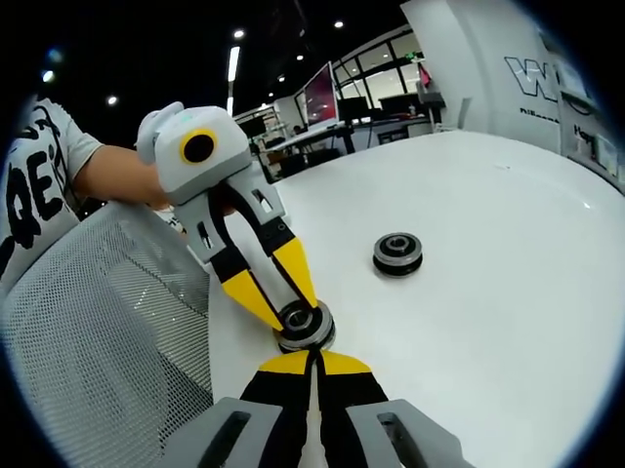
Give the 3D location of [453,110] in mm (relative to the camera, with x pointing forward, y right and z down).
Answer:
(1405, 1434, -1430)

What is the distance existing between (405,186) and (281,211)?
246mm

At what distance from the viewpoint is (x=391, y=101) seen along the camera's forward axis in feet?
7.386

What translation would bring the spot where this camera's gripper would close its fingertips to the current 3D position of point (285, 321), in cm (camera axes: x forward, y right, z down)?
(0.7, -2.4, -1.3)

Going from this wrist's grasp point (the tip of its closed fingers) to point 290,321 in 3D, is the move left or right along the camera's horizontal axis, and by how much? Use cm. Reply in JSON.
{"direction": "left", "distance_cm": 2.0}

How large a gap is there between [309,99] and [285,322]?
914mm

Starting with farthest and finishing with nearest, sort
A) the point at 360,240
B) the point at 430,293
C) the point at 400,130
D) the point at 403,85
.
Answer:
the point at 403,85
the point at 400,130
the point at 360,240
the point at 430,293

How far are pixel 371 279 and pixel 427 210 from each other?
0.445ft

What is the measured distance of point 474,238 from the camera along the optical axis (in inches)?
6.39

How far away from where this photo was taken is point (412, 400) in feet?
0.264

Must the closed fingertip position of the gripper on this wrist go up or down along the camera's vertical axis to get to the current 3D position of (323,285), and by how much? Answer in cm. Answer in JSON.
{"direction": "up", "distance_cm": 3.0}

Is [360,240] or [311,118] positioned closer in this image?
[360,240]

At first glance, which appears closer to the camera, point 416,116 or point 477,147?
point 477,147

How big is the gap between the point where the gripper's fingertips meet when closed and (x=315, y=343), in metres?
0.008

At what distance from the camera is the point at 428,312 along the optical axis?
0.123m

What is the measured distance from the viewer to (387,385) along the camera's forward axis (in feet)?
0.307

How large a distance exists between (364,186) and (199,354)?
35.1 centimetres

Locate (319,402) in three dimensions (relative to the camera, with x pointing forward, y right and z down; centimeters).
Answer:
(9.4, 0.3, 8.7)

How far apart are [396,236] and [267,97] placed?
5026 mm

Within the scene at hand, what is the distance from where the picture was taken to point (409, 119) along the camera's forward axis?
1.618m

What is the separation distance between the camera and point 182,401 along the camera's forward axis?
107mm

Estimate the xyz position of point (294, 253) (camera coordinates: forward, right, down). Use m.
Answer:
(0.138, -0.013, 0.003)

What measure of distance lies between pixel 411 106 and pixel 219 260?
2580 millimetres

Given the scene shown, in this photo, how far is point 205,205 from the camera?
131 millimetres

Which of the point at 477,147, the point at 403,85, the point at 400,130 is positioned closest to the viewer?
the point at 477,147

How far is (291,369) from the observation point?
0.280ft

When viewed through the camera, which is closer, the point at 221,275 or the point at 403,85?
the point at 221,275
